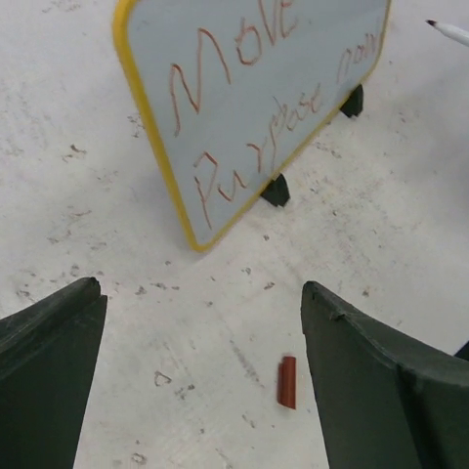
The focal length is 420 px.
Operator: Without any mirroring error, which side of the gripper does the marker near column 465, row 38 show up on in the camera image, left or right?
Robot: right
Operator: Which direction, right or left, would you tug the marker near column 465, row 38 to get it nearer the middle of the image?
Robot: left
